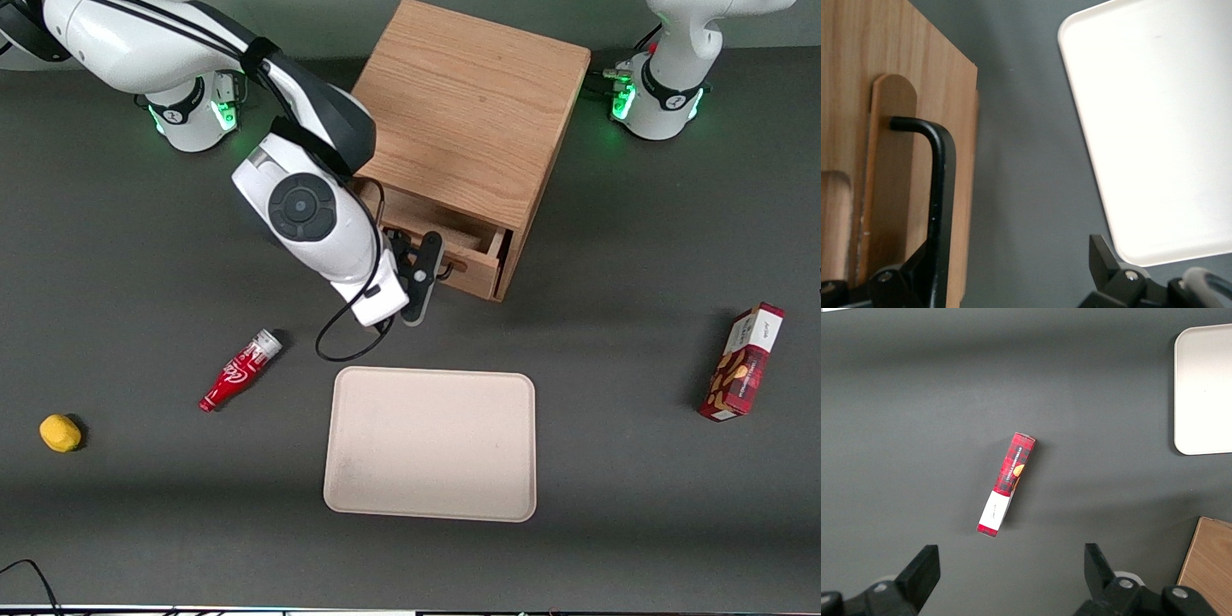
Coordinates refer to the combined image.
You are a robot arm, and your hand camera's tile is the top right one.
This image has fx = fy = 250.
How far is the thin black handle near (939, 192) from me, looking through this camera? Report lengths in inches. Looks like 4.8 inches.
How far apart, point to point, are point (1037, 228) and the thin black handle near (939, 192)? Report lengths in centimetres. Estimated: 29.0 centimetres.
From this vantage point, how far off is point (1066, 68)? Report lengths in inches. 14.9 inches, roughly.
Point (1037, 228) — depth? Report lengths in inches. It's 15.3 inches away.
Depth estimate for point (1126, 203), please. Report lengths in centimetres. Its depth is about 36.1 centimetres.
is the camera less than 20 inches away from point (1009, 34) yes
